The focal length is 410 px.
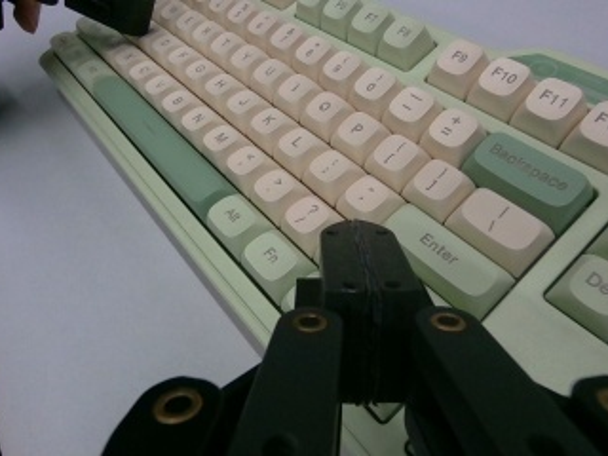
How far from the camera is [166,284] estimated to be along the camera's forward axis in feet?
0.574

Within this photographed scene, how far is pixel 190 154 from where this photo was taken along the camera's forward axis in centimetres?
17.3

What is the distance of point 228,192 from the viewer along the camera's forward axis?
0.158 meters

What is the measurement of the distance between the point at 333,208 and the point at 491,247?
53 mm

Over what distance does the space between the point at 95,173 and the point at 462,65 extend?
18.7cm

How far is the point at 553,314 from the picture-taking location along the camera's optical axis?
0.110 meters

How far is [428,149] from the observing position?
14.5 cm

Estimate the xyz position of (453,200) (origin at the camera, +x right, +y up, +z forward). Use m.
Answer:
(0.048, 0.009, 0.131)

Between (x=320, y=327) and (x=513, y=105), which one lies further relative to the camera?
(x=513, y=105)

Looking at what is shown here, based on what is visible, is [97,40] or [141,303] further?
[97,40]

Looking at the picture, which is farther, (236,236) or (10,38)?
(10,38)

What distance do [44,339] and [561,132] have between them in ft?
0.694

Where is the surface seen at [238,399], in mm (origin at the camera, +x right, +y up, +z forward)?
(-10, -26, 63)

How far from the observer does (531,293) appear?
0.114m

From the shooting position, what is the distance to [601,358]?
10.2cm

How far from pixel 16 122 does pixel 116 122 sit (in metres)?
0.116

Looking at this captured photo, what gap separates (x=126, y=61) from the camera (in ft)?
0.723

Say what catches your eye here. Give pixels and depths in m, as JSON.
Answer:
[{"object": "Fn key", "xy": [276, 255], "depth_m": 0.137}, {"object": "Enter key", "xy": [445, 255], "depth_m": 0.121}]
